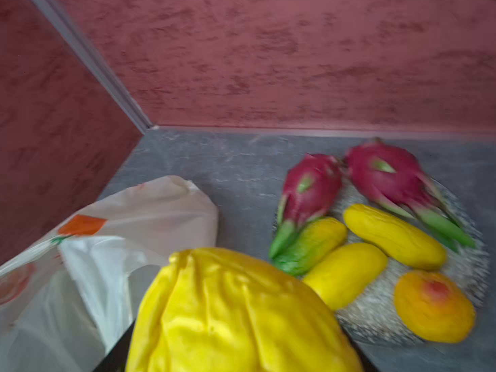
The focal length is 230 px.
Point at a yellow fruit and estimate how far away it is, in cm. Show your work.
Location: (435, 310)
Edge pixels: (412, 330), (454, 284)
Apparent size = √((454 − 412)² + (330 − 284)²) = 62 px
True size ≈ 6.5 cm
Depth = focal length × true size / apparent size = 230 × 6.5 / 62 = 24.1 cm
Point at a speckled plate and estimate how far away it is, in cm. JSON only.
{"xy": [370, 320], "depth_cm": 29.7}
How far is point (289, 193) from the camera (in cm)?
36.6
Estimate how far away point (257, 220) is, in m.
0.45
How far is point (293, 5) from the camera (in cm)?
36.5
